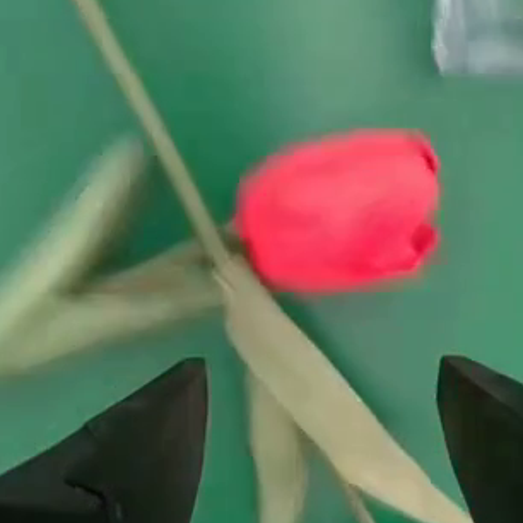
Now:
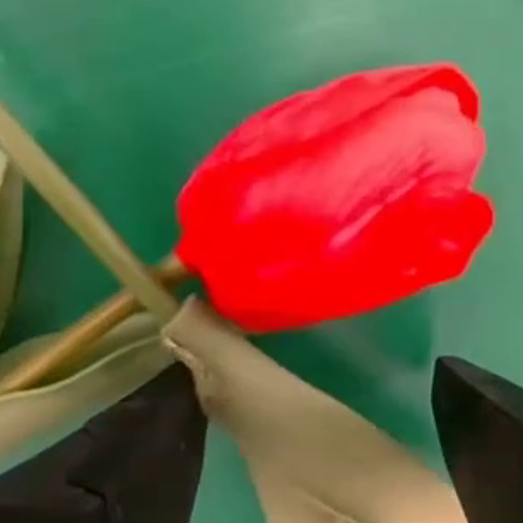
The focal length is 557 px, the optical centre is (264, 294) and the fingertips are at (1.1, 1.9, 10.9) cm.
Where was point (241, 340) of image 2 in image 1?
[264, 292]
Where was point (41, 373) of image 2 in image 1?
[128, 285]
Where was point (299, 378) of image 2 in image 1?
[299, 329]
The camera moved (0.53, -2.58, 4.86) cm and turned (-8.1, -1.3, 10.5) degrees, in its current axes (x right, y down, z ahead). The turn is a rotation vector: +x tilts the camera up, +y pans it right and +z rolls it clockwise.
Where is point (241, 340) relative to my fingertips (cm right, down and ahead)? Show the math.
Same point in image 1: (264, 292)
Lens distortion: small
Corrected for the turn = (264, 292) rotated by (8.1, 1.3, -10.5) degrees = (269, 212)
Disparity in y = 212 - 340 = -128 px
Pixels from centre = 212 - 294 = -82 px
Depth = (focal length * move down - pixels from centre * move ahead) / disparity = (557 * (-2.58) - (-82) * 4.86) / (-128) = (-1437.06 - (-398.52)) / (-128) = -1038.54 / (-128) = 8.1 cm
Right of the camera = (x - centre x) * depth / focal length = (241 - 264) * 8.1 / 557 = -0.3 cm
Down from the camera = (y - centre y) * depth / focal length = (340 - 294) * 8.1 / 557 = 0.7 cm
Offset = (right, down, depth) - fingertips = (-0.3, 0.7, 8.1) - (1.1, 1.9, 10.9) = (-1.4, -1.2, -2.8) cm
Would the fingertips close on that exact spot? no
